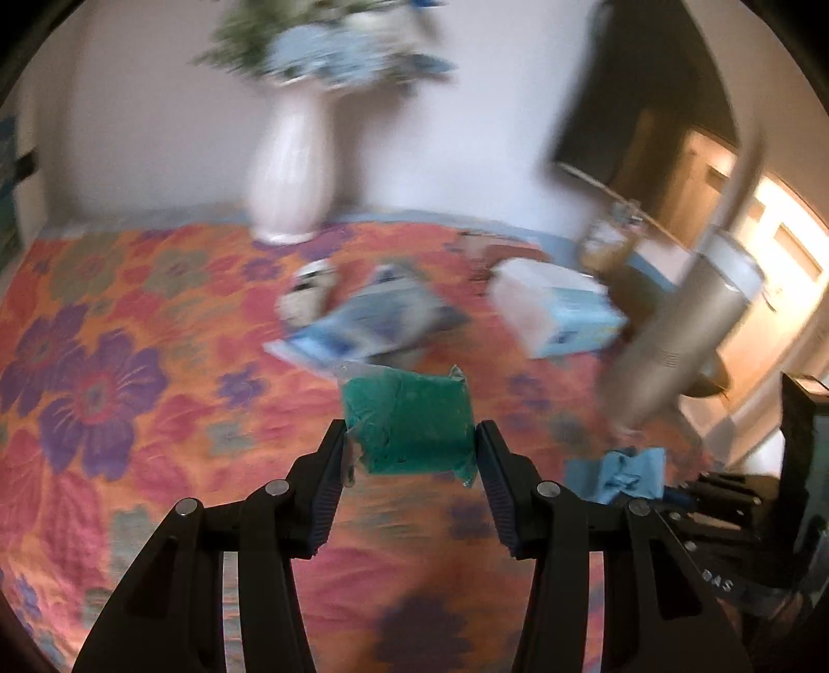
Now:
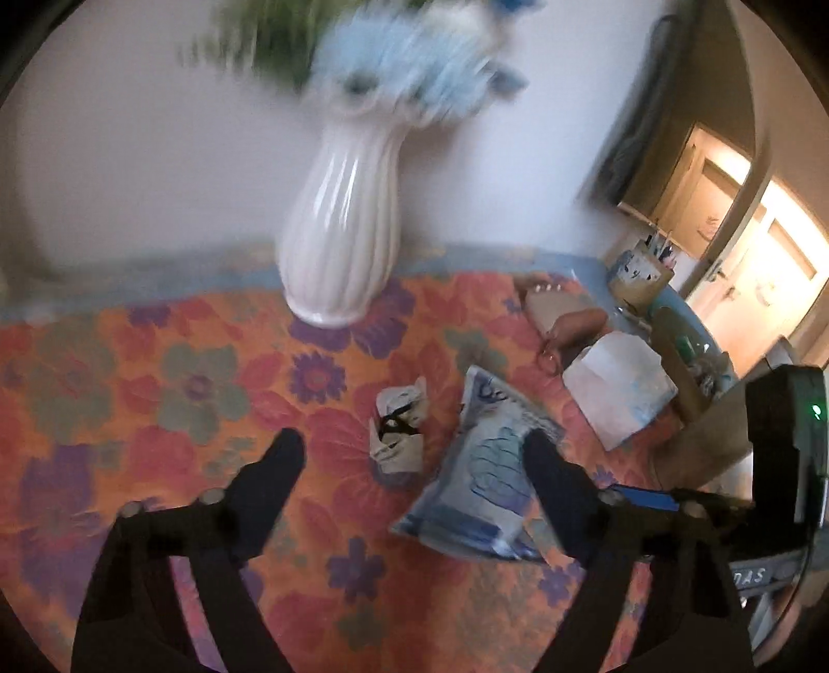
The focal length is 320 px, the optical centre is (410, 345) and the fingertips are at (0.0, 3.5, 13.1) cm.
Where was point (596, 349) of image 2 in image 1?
[514, 261]
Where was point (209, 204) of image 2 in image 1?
[207, 166]
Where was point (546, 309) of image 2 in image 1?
[478, 242]
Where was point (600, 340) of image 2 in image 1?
[522, 257]
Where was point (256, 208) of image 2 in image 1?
[238, 169]
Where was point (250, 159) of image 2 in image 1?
[235, 135]
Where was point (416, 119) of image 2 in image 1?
[330, 90]
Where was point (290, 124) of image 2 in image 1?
[260, 108]
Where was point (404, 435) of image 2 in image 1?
[304, 290]
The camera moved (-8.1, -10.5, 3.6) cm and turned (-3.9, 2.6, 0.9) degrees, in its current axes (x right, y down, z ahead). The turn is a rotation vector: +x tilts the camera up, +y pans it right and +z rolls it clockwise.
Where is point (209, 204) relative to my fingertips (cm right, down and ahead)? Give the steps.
Same point in image 1: (207, 166)
Lens distortion: too large to triangulate
Estimated depth ≈ 22.5 cm
Right of the camera ≈ -18.1 cm
Down from the camera ≈ -12.8 cm
Offset = (right, down, depth) − fingertips = (-18.1, -12.8, 22.5) − (0.0, 3.5, 13.1) = (-18.1, -16.3, 9.4) cm
Between the fingers? no
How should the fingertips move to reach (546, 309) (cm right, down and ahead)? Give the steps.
Same point in image 1: (478, 242)
Lens distortion: small
With the camera's turn undone = (478, 242) rotated by (3.9, -2.6, -0.9) degrees = (463, 217)
Disparity in y = 217 − 309 = -92 px
Pixels from centre = 217 − 345 = -128 px
Depth = (focal length × move down − pixels from centre × move ahead) / disparity = (320 × (-10.5) − (-128) × 3.6) / (-92) = (-3360 − (-460.8)) / (-92) = -2899.2 / (-92) = 31.5 cm
Right of the camera ≈ 14.4 cm
Down from the camera ≈ -3.9 cm
Offset = (right, down, depth) − fingertips = (14.4, -3.9, 31.5) − (0.0, 3.5, 13.1) = (14.4, -7.4, 18.4) cm
Between the fingers? no
